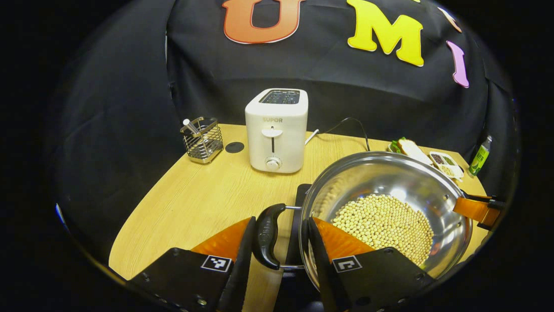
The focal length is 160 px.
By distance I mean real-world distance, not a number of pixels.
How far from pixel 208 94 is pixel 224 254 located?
64.3cm

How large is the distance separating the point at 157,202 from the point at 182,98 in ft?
1.743

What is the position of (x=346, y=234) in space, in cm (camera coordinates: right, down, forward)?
(5.2, 7.0, 10.2)

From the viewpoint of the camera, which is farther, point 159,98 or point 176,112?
point 176,112

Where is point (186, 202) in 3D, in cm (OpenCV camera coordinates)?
(-18.0, 10.3, 26.8)

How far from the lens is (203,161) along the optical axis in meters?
0.356

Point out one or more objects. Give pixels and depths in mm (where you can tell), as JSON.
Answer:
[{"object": "white toaster", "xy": [276, 131], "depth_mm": 272}, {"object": "black induction cooktop", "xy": [298, 204]}, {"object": "wire utensil holder", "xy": [202, 140]}, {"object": "black cord", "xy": [366, 138]}]

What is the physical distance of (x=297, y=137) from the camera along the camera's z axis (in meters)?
0.288

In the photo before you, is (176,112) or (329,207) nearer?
(329,207)

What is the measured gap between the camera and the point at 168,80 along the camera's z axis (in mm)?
478

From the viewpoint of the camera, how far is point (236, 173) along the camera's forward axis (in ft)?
1.131

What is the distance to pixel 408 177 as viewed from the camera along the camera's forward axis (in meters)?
0.199

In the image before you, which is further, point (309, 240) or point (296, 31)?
point (296, 31)

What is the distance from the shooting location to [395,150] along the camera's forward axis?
15.87 inches

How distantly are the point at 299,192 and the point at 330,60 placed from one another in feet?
1.644

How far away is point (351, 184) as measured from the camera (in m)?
0.213

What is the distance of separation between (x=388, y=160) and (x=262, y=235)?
0.695ft

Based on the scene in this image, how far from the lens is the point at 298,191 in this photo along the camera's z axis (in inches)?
9.97
